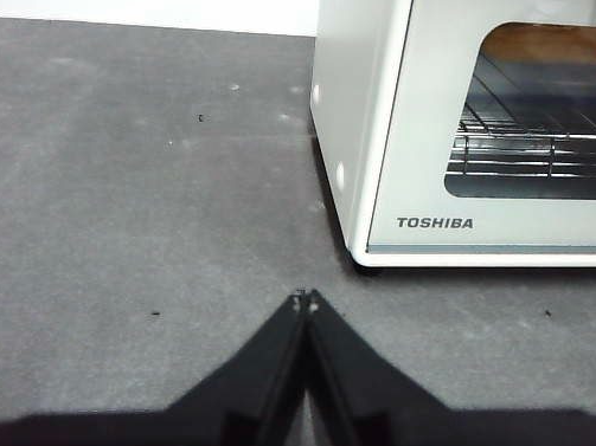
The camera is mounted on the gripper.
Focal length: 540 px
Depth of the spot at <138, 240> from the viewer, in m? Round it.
0.32 m.
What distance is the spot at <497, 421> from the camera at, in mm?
56 mm.
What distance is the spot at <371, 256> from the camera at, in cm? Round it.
29 cm.
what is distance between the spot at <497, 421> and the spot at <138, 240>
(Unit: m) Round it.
0.29 m.
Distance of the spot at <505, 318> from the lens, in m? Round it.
0.30 m.
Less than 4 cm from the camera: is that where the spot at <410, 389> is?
No.
